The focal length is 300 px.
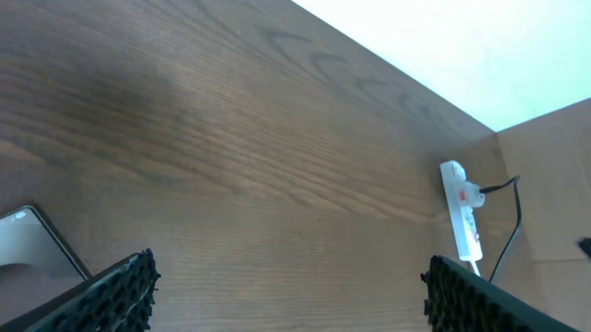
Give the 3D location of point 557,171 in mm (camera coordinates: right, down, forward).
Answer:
(737, 13, 844)

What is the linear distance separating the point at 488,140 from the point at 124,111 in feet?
3.342

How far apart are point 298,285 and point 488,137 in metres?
0.880

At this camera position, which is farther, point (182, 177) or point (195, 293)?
point (182, 177)

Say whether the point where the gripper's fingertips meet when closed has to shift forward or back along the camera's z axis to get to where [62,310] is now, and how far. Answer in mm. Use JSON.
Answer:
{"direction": "back", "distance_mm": 32}

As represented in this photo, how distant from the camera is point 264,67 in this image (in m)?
0.418

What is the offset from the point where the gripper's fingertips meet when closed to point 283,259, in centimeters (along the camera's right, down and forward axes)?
(-1.6, 7.4, 25.1)

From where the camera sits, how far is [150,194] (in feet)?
0.912

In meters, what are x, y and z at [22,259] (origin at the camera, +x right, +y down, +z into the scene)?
(-0.188, 0.064, 0.203)

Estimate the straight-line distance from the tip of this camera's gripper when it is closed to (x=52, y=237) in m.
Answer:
0.214

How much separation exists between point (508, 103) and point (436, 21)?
17.48 inches

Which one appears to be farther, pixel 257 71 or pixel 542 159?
pixel 542 159

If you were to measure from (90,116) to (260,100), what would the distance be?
19.4 cm

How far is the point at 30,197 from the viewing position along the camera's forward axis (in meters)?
0.224

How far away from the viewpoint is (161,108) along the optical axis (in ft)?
1.009

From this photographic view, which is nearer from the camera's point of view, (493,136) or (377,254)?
(377,254)

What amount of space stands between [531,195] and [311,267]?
2.775 ft

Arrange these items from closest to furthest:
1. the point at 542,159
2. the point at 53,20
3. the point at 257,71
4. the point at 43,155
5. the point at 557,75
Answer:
the point at 43,155 → the point at 53,20 → the point at 257,71 → the point at 557,75 → the point at 542,159

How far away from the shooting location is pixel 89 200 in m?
0.246

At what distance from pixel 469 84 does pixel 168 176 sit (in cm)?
76.6

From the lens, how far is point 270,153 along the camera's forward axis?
38.0 cm

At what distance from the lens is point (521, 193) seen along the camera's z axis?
899 millimetres

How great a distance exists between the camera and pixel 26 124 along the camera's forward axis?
0.235m

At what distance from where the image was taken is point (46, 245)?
0.695ft

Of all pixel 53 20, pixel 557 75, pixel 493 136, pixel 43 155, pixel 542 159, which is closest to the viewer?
pixel 43 155

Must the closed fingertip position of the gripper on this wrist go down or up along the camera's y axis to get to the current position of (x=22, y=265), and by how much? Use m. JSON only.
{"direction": "down", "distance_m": 0.033}

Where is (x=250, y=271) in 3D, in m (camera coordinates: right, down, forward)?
(-0.050, 0.111, 0.316)
